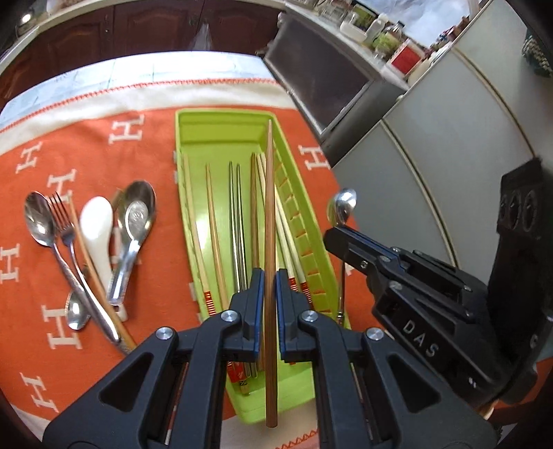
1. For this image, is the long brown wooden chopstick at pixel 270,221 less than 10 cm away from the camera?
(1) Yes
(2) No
(2)
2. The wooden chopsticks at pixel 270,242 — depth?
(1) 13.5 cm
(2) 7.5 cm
(1)
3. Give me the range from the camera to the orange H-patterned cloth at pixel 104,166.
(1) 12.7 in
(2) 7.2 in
(2)
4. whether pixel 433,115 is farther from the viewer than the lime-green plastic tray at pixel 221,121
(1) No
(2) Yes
(2)
